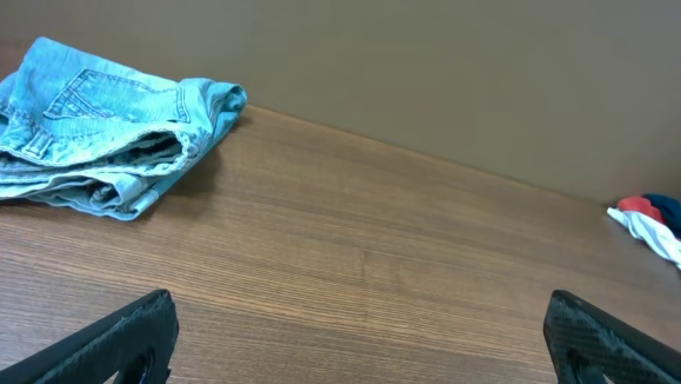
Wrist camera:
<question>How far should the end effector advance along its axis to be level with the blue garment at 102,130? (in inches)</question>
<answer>about 10.8 in</answer>
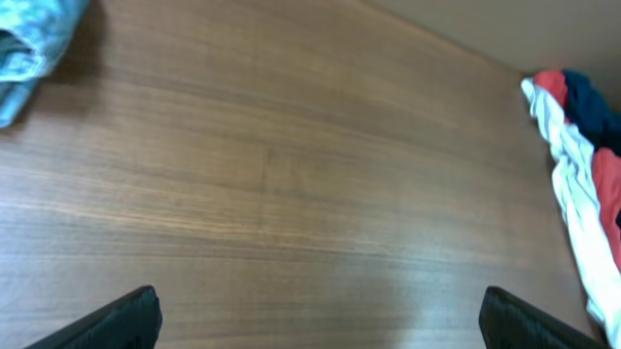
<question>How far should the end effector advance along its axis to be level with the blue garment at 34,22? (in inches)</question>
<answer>about 7.1 in</answer>
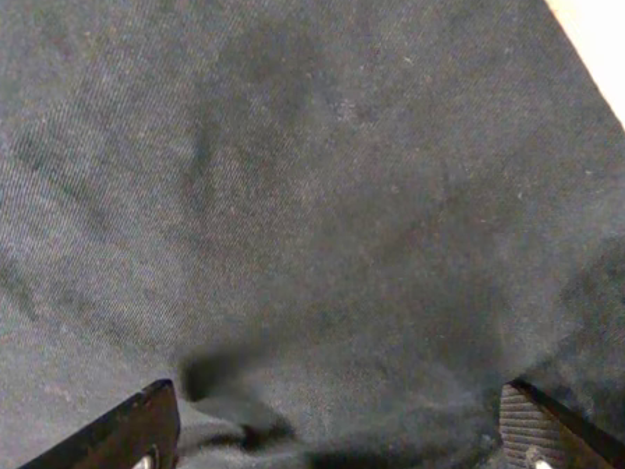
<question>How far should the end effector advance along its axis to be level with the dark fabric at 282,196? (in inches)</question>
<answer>about 0.4 in</answer>
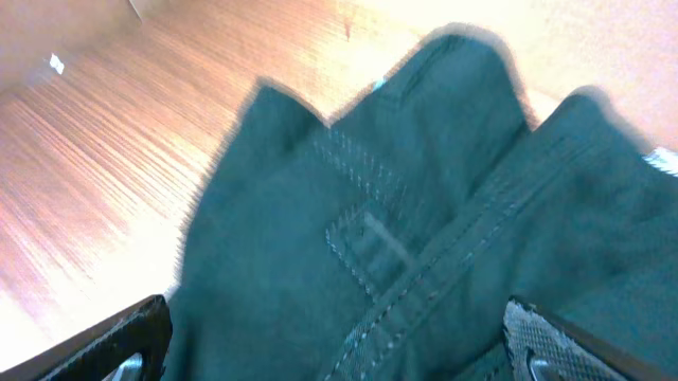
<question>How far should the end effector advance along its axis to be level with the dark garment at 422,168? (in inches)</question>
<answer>about 1.8 in</answer>
